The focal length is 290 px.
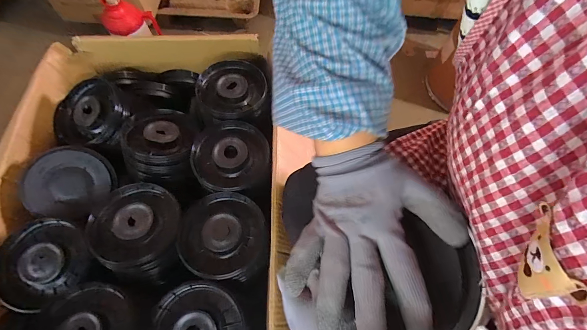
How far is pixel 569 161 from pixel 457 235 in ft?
0.301

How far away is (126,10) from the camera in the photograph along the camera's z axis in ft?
3.911

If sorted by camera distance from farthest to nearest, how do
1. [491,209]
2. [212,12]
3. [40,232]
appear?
[212,12] > [40,232] > [491,209]

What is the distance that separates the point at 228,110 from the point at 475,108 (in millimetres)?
462

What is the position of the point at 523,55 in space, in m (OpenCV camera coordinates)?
(0.121, -0.058, 0.154)

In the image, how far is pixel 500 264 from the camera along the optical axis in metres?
0.188

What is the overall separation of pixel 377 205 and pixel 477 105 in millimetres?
99

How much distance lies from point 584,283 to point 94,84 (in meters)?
0.741

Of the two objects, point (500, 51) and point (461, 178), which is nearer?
point (500, 51)

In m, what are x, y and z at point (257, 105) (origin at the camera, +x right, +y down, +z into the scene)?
(-0.072, -0.118, 0.584)

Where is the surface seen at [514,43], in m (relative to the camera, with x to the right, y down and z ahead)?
(0.118, -0.065, 0.156)

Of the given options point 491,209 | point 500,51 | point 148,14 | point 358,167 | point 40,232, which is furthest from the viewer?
point 148,14

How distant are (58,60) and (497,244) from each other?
2.649ft

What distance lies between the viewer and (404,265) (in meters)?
0.215

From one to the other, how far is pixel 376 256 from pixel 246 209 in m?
0.318

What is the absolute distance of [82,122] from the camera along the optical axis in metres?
0.576

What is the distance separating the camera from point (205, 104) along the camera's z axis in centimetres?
56.2

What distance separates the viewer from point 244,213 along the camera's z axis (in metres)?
0.508

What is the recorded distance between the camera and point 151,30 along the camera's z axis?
1299 mm

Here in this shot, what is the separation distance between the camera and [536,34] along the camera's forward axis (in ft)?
0.484

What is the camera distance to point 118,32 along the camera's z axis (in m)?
1.207

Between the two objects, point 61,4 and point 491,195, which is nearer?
point 491,195

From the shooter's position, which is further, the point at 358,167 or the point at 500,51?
the point at 358,167
